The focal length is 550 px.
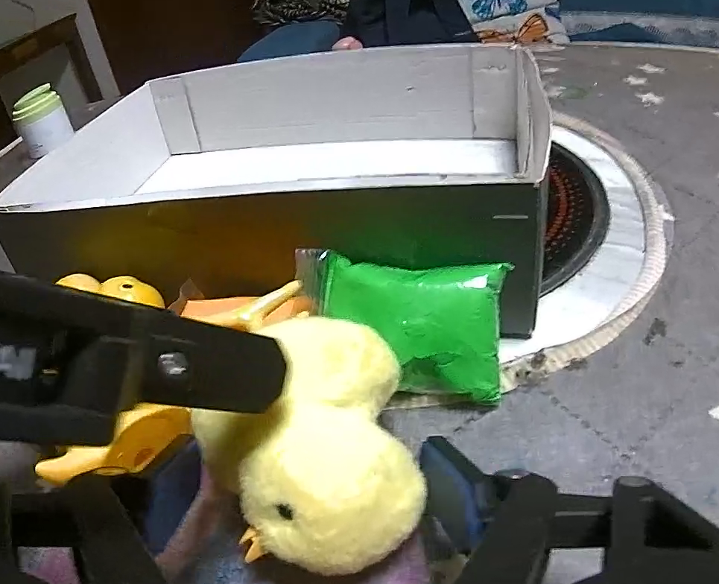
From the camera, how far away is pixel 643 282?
0.766 ft

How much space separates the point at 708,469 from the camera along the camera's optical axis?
0.155 m

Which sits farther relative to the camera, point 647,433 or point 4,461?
point 4,461

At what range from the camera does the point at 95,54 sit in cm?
219.3

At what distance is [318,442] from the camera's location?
0.142 m

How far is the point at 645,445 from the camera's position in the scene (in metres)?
0.169

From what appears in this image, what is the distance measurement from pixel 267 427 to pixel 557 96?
0.387 meters

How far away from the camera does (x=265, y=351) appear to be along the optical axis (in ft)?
0.419

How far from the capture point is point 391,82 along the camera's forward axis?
0.358 metres

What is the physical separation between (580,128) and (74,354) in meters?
0.385

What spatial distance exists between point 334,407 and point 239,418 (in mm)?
27

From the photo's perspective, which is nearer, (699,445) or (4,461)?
(699,445)

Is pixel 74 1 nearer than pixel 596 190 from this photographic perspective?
No

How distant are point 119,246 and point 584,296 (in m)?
0.214

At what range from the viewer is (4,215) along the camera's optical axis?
0.249 metres

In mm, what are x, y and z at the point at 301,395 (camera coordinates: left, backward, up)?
(16, -153, -29)

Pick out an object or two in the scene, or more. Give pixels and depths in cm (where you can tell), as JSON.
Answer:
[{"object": "green sealed packet", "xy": [413, 331], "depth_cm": 19.3}, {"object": "plush chick", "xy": [310, 392], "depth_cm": 15.4}, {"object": "larger yellow rubber toy", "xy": [116, 448]}]

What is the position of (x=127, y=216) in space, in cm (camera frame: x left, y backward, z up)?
(10.0, -22.6, 3.4)
